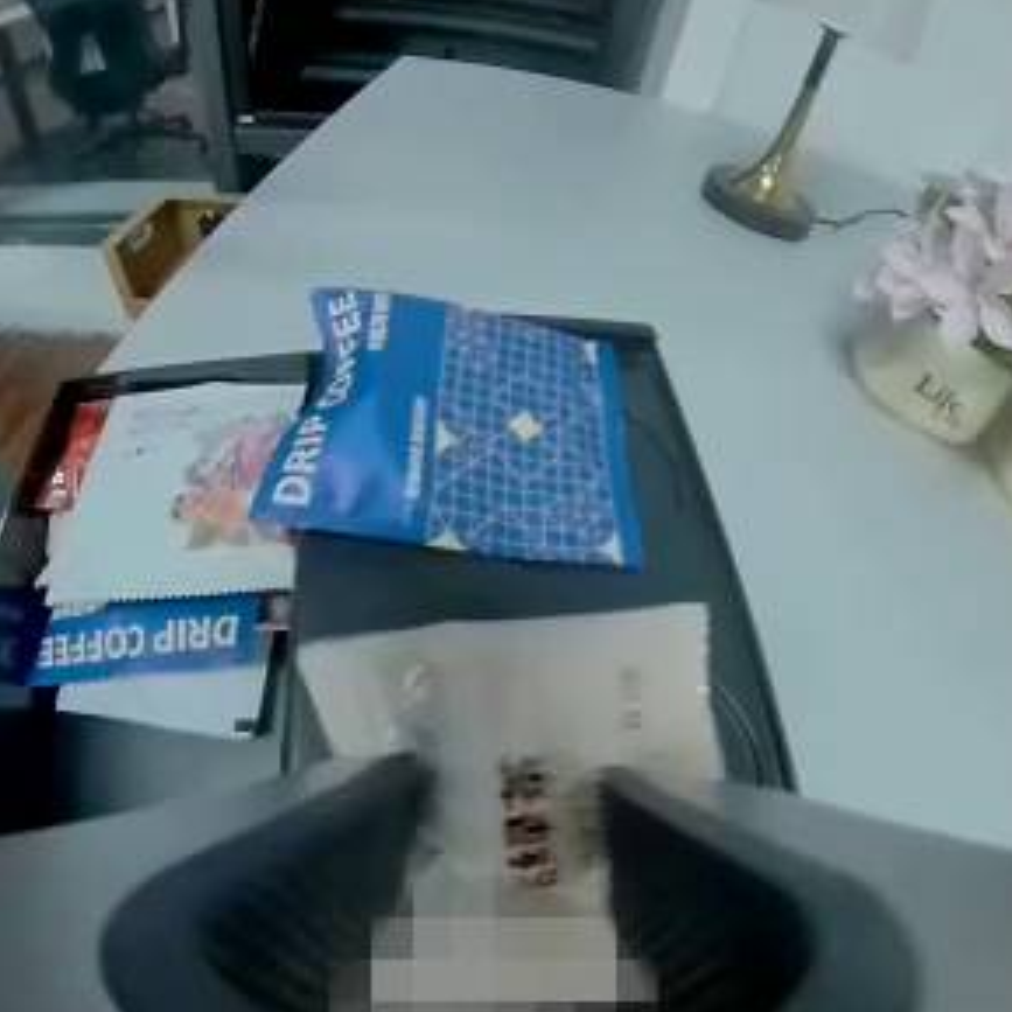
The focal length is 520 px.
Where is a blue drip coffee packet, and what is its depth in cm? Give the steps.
Location: (449, 428)
Opposite edges: (308, 407), (624, 448)
Span in the image = sqrt((624 - 308)^2 + (448 - 407)^2) = 319 px
Physical span: about 10.9 cm
Depth = focal length * physical span / span in the image = 520 * 10.9 / 319 = 17.8 cm
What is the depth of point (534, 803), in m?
0.11
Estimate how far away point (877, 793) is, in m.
0.19
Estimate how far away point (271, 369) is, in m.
0.21
